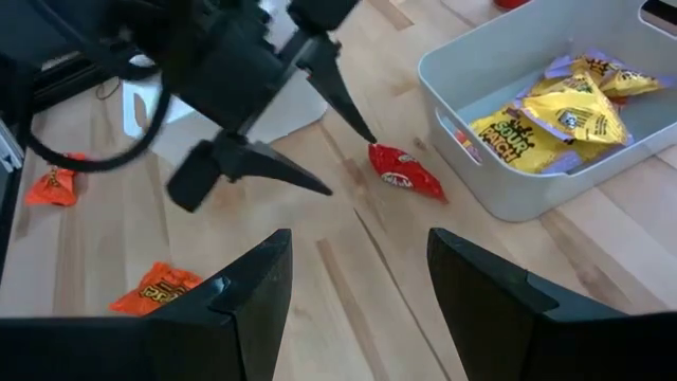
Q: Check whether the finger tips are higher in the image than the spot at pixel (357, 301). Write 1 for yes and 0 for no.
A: 1.
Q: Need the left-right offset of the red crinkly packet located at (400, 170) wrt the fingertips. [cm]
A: Something like 4.2 centimeters right.
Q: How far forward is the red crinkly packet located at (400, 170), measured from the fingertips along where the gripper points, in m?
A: Approx. 0.183 meters.
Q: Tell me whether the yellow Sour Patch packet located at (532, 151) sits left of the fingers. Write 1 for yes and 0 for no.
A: 0
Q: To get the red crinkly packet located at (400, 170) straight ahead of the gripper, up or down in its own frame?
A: To aim directly at the red crinkly packet located at (400, 170), the end effector must shift, in its own frame, down.
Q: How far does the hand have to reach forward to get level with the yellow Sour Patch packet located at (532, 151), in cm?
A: The yellow Sour Patch packet located at (532, 151) is 16.2 centimeters ahead.
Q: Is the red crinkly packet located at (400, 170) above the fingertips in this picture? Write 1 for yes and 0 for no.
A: 1.
